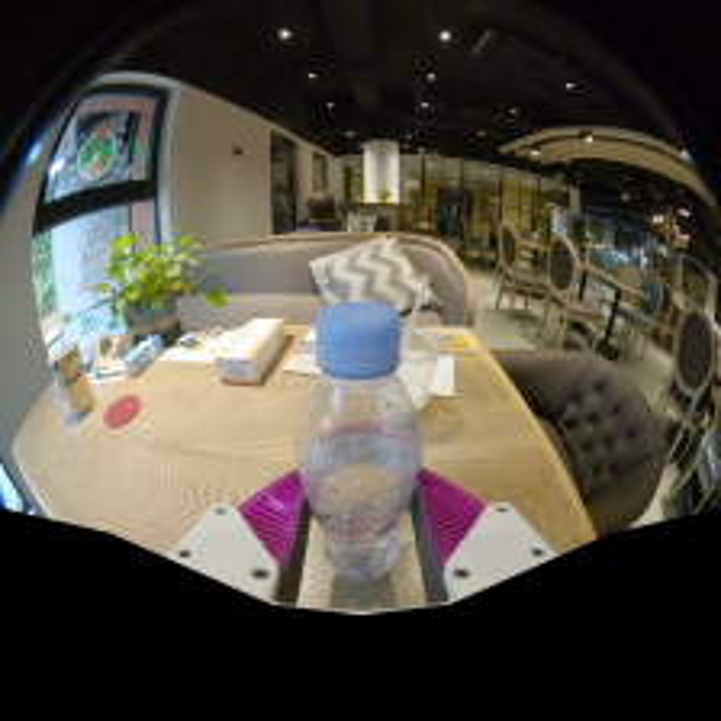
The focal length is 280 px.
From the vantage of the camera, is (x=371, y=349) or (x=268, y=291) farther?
(x=268, y=291)

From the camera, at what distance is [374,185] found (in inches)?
174.60

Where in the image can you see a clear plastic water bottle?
(362, 452)

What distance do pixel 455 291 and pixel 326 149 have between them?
5180 millimetres

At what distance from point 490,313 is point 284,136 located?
12.901 feet

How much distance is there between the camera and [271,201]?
11.070 feet

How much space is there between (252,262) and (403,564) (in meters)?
1.603

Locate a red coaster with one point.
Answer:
(123, 413)

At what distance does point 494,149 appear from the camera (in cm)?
415.8

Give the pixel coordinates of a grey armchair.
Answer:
[600,420]

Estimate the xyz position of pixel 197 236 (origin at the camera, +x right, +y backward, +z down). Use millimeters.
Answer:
(-1333, -1832, -992)

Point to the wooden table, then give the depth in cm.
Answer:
[194, 452], 30.0 cm

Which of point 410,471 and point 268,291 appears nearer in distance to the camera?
point 410,471

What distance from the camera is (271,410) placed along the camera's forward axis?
1.254ft

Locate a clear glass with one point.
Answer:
[420,368]

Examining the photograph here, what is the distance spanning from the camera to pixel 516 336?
227.7cm

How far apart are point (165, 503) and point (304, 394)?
25.9 centimetres

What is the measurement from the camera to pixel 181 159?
1.320 meters

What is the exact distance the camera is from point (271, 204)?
3174mm

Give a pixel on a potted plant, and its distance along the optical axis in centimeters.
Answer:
[146, 284], 47.2 centimeters

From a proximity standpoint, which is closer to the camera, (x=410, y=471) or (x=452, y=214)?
(x=410, y=471)

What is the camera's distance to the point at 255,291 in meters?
1.517

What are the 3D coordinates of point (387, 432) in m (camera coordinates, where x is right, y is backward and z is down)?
(0.009, -0.095, 0.026)
